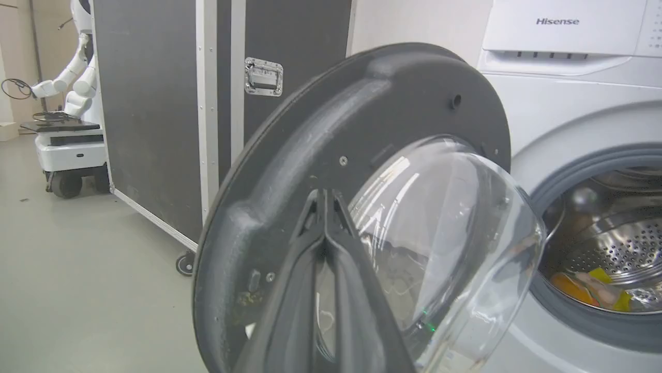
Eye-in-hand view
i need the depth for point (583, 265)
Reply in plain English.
The camera depth at point (583, 265) is 683 millimeters.
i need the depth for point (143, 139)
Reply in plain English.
The camera depth at point (143, 139) is 921 millimeters.
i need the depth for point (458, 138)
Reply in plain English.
The camera depth at point (458, 138) is 263 millimeters.
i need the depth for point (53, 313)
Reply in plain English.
The camera depth at point (53, 313) is 725 millimeters.
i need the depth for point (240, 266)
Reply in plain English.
The camera depth at point (240, 266) is 154 millimeters.
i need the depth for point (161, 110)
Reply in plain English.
The camera depth at point (161, 110) is 809 millimeters.
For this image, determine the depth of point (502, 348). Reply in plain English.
Point (502, 348) sits 485 millimeters from the camera.
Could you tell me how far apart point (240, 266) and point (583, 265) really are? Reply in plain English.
Measured in 3D, the distance from point (240, 266) to point (583, 265) is 962 millimeters.
